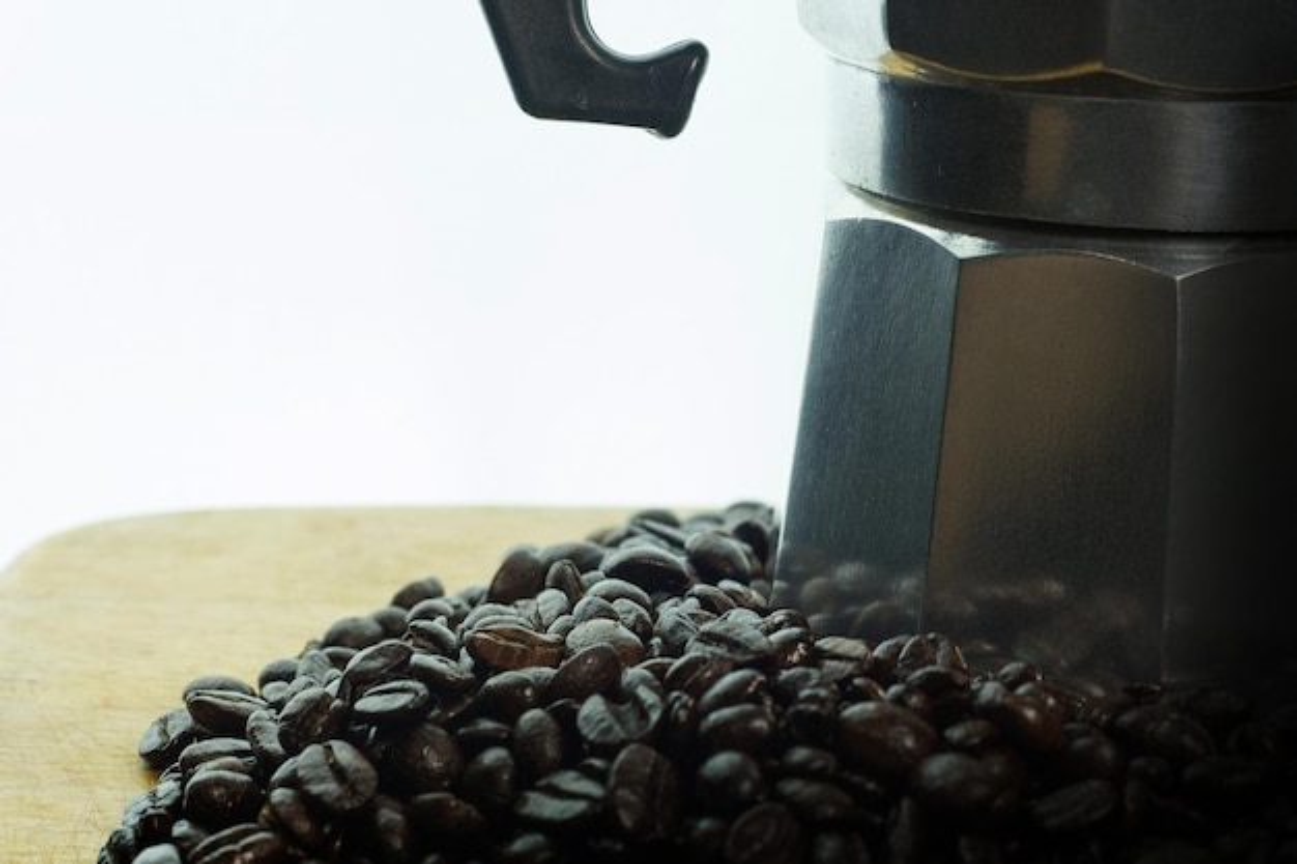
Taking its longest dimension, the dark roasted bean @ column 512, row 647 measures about 11 mm.
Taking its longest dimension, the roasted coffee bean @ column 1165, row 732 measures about 11 mm.
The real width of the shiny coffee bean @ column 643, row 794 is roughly 8 mm.
